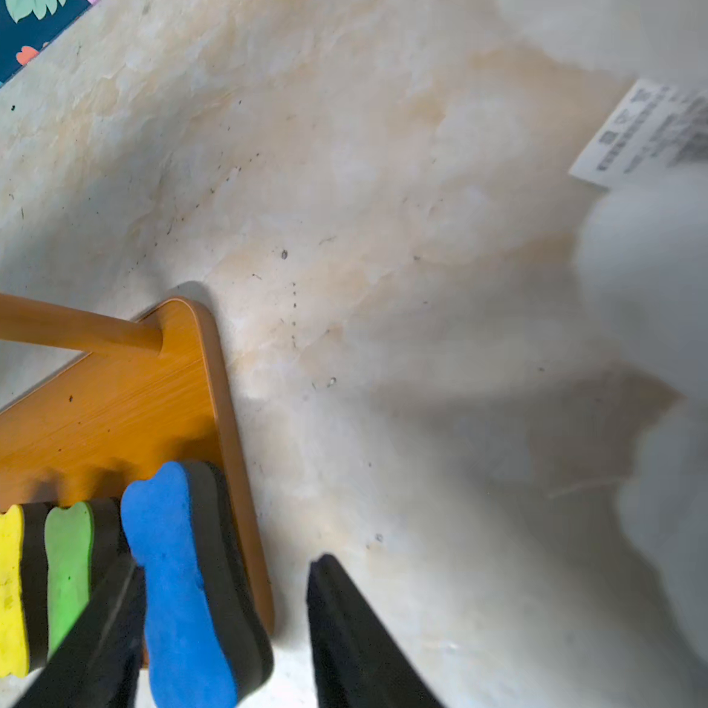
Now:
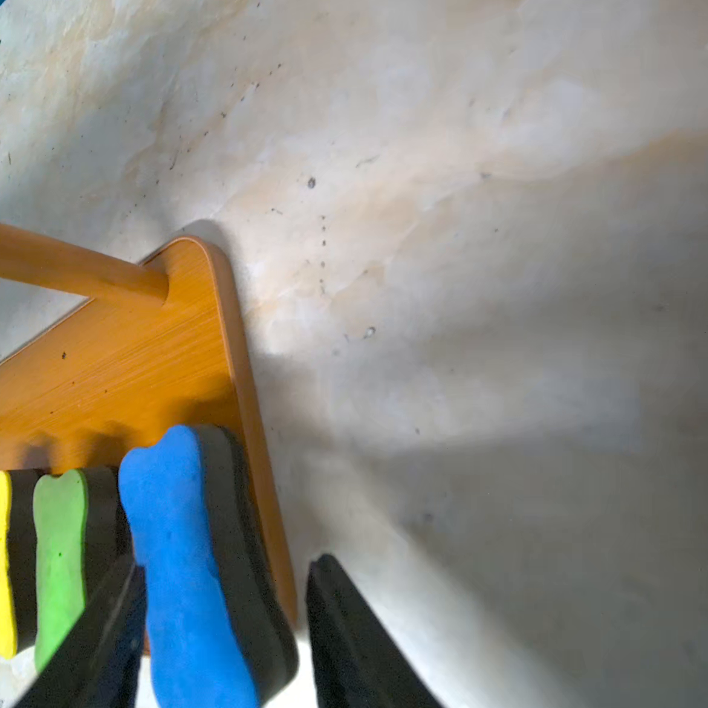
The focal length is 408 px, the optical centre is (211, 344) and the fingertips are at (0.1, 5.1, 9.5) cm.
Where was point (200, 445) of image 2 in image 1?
[189, 478]
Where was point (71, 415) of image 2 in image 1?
[76, 452]
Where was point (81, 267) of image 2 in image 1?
[90, 329]
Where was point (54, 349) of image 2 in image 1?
[62, 393]
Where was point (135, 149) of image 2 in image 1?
[137, 213]
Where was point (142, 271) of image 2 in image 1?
[140, 328]
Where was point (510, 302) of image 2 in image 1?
[437, 360]
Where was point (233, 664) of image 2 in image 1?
[217, 664]
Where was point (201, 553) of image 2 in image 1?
[190, 570]
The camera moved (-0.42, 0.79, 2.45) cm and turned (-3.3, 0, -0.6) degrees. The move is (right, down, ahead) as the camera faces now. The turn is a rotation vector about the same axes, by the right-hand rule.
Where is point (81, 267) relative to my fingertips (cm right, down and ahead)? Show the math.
In image 1: (90, 329)
Lens distortion: small, but non-square pixels can throw off triangulation
Depth ≈ 13.2 cm
Right of the camera ≈ -4.2 cm
Down from the camera ≈ -2.3 cm
Offset = (right, down, depth) − fingertips = (-4.2, -2.3, 13.2) − (0.1, 5.1, 9.5) = (-4.3, -7.4, 3.7) cm
Between the fingers? no
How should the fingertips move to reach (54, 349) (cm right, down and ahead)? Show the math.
In image 1: (62, 393)
Lens distortion: small, but non-square pixels can throw off triangulation
Depth ≈ 21.3 cm
Right of the camera = (x − centre x) × depth ÷ focal length = (54 − 211) × 21.3 ÷ 408 = -8.2 cm
Down from the camera = (y − centre y) × depth ÷ focal length = (349 − 344) × 21.3 ÷ 408 = 0.3 cm
Offset = (right, down, depth) − fingertips = (-8.2, 0.3, 21.3) − (0.1, 5.1, 9.5) = (-8.3, -4.8, 11.8) cm
Between the fingers? no
